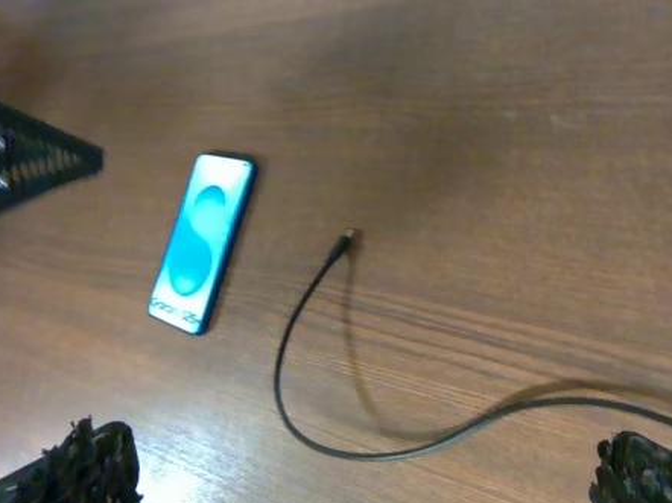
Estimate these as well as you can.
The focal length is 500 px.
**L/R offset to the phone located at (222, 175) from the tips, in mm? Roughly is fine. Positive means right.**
-140

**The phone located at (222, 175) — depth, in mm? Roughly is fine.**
444

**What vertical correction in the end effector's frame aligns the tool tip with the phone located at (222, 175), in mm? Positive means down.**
34

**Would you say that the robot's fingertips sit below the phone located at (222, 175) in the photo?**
yes

